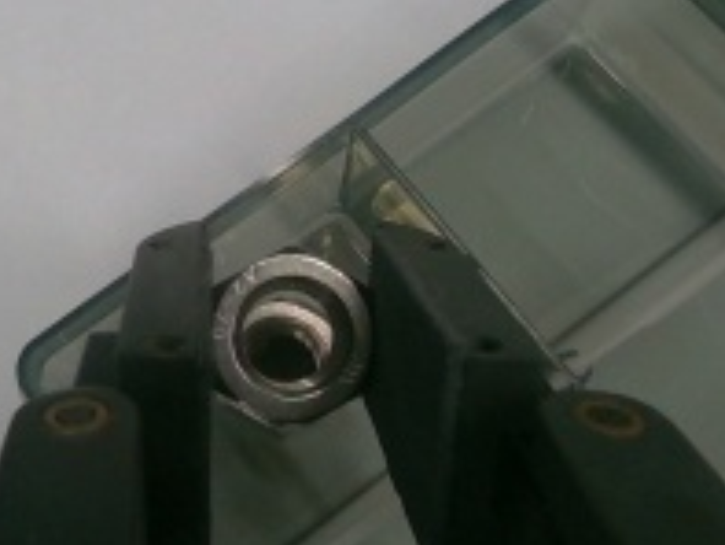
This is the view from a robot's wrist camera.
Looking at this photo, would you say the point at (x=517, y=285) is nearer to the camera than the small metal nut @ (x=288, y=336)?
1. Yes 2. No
2. No

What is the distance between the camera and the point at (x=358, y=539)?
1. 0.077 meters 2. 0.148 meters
2. 0.148 meters

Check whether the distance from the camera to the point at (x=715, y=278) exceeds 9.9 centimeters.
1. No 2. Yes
2. Yes

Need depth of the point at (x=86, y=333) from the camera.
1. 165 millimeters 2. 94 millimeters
2. 94 millimeters

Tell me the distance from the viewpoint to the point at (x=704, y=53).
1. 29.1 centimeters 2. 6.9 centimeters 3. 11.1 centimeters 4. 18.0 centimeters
4. 18.0 centimeters

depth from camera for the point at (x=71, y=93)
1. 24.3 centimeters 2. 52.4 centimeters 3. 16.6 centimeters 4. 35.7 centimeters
3. 16.6 centimeters

